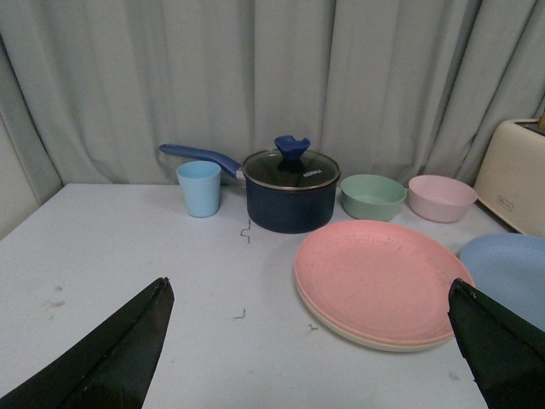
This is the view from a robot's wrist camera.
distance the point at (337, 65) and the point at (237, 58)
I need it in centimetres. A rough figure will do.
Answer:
17 cm.
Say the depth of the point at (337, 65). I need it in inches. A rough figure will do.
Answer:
22 in.
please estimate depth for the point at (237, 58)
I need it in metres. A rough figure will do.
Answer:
0.56 m.
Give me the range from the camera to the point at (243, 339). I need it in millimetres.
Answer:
391 mm.
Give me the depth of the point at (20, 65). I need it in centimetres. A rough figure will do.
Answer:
56 cm.
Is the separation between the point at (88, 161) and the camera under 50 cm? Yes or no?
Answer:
No.
